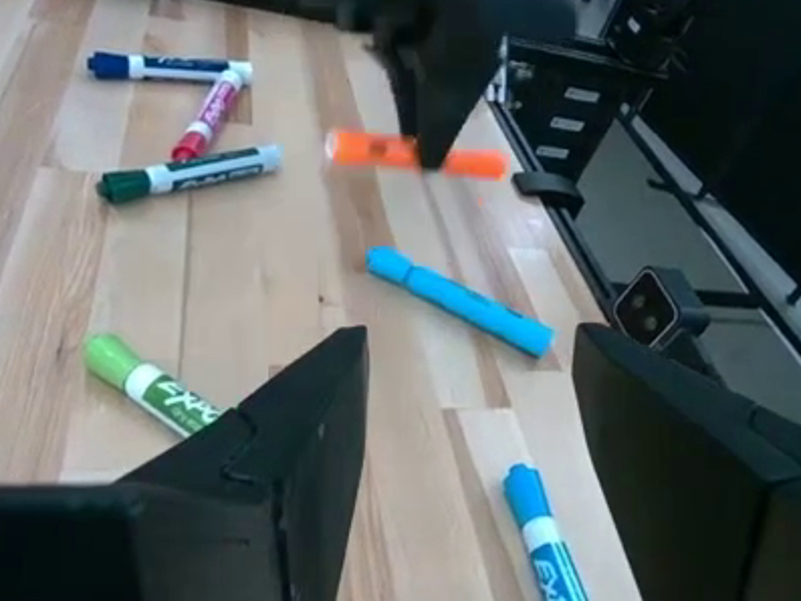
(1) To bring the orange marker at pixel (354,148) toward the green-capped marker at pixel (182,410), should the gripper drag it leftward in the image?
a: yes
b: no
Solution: a
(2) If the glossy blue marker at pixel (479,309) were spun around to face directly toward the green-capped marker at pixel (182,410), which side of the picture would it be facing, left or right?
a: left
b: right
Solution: a
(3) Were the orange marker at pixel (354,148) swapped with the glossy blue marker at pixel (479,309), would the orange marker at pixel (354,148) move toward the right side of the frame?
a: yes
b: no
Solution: a
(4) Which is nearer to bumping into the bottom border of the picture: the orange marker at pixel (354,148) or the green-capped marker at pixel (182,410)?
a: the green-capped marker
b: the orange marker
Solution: a
